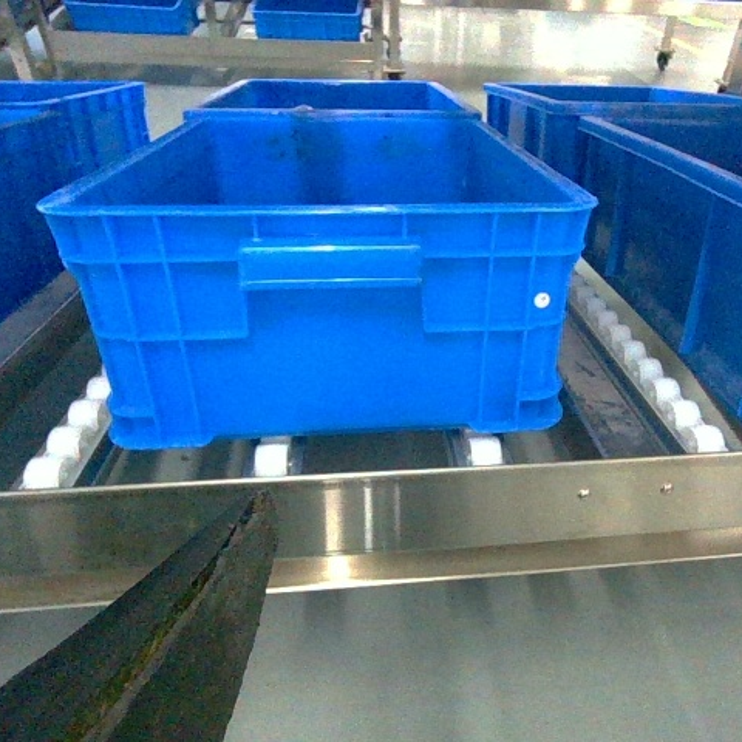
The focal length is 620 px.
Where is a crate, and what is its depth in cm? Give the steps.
Pixel: (331, 274)
Edge pixels: (81, 287), (574, 263)
Apparent size = sqrt((574 - 81)^2 + (287 - 263)^2) = 494 px
Actual size: about 29.1 cm
Distance = focal length * actual size / apparent size = 620 * 29.1 / 494 = 36.5 cm
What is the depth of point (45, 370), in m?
0.531
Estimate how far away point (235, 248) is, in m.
0.354
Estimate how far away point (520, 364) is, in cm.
41.0
